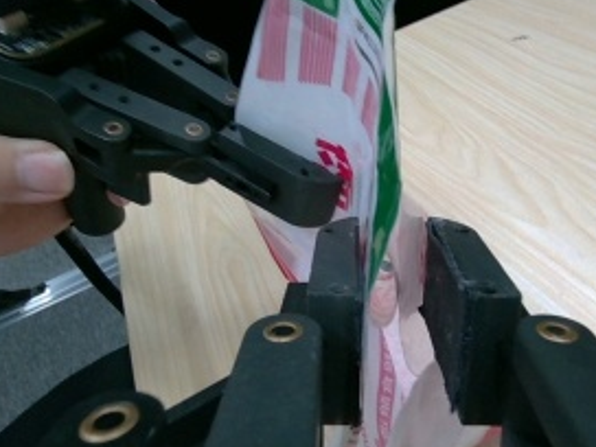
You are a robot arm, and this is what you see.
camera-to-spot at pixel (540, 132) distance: 31 cm.
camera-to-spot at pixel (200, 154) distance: 15 cm.
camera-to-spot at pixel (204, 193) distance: 37 cm.
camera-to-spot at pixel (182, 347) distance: 27 cm.
